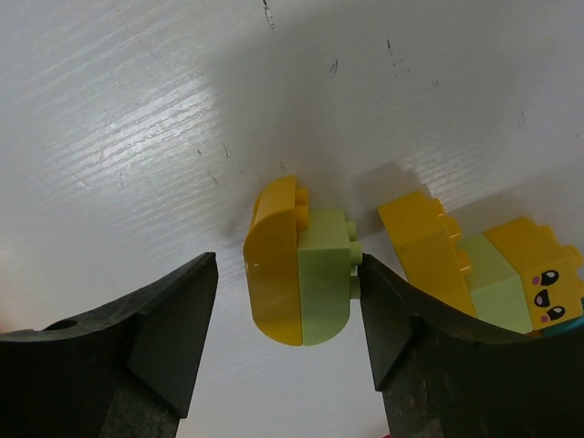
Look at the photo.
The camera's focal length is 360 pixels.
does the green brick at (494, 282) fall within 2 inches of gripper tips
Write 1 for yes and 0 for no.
0
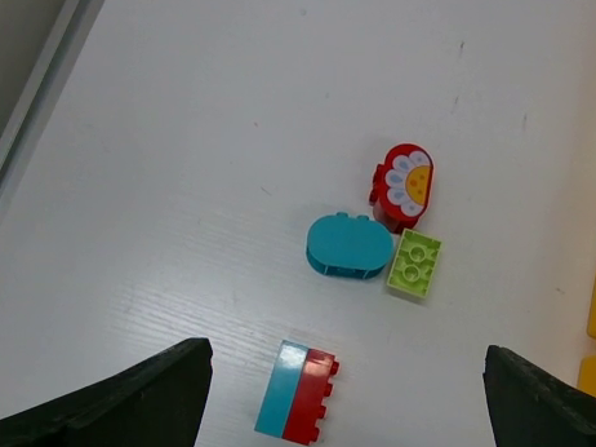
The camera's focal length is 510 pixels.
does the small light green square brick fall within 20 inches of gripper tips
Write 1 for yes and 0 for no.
1
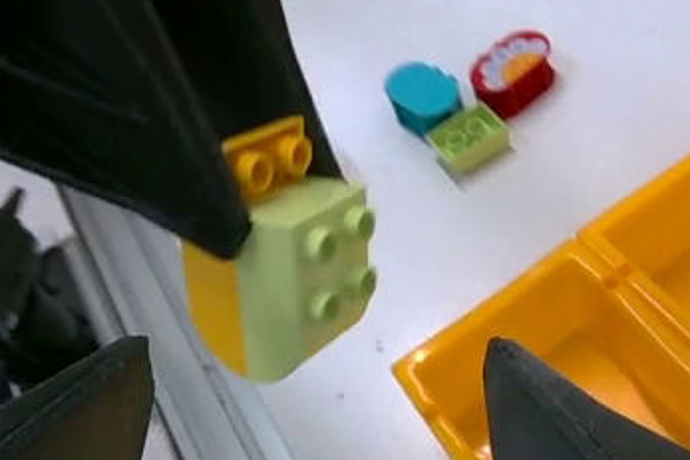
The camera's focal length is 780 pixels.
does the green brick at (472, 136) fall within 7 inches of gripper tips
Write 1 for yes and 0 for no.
0
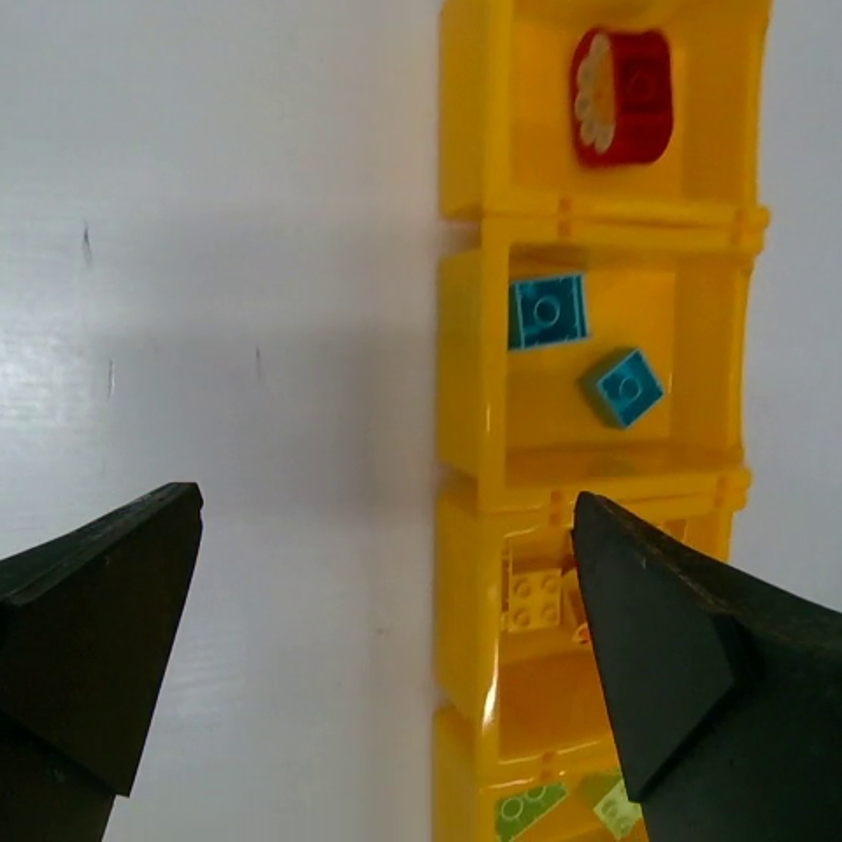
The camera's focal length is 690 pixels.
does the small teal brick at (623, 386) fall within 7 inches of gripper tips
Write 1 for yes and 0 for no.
0
